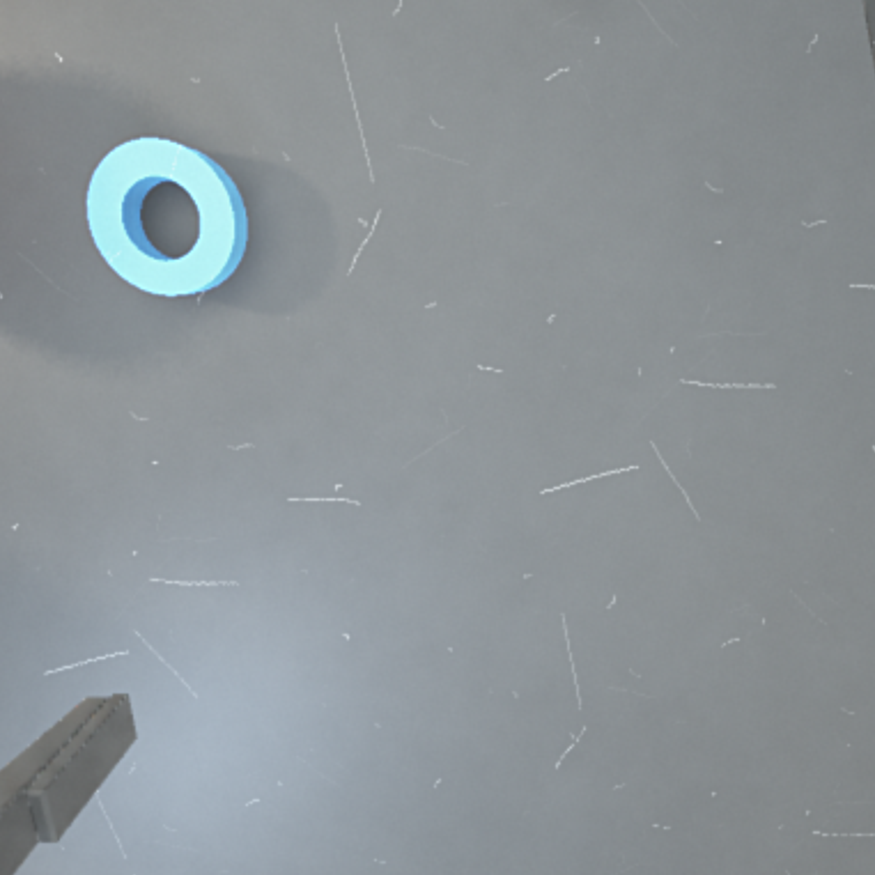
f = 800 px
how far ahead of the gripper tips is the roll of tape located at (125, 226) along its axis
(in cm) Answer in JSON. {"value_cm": 24.8}
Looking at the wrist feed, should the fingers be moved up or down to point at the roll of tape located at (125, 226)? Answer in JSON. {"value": "up"}
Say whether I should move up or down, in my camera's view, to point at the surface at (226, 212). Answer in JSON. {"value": "up"}
